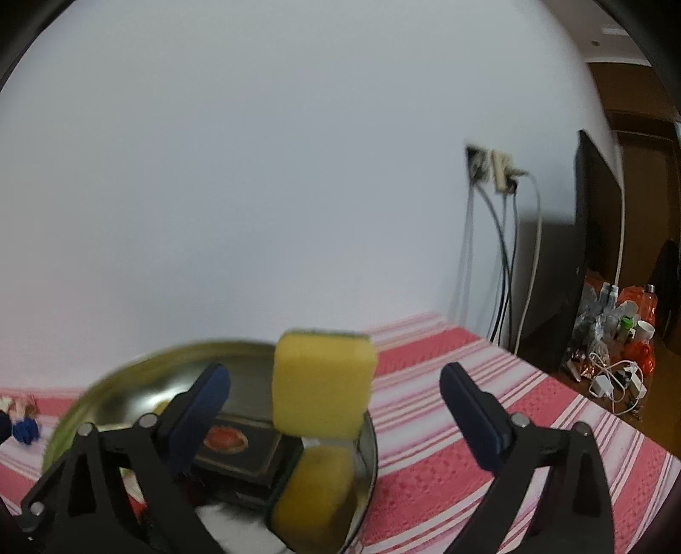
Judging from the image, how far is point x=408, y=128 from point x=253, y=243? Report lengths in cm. approx. 28.1 cm
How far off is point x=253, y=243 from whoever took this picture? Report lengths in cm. approx. 30.1 cm
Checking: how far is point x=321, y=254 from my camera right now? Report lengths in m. approx. 0.336 m
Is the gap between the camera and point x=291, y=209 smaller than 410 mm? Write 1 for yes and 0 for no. 1
